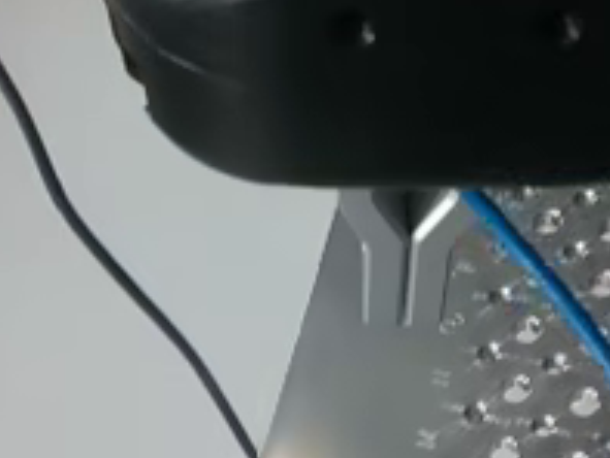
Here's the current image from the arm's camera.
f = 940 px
[INFO] depth of the spot at (521,273): 30.1 cm
[INFO] depth reading for the spot at (527,276): 30.0 cm
[INFO] the spot at (342,323) z distance from camera: 30.7 cm
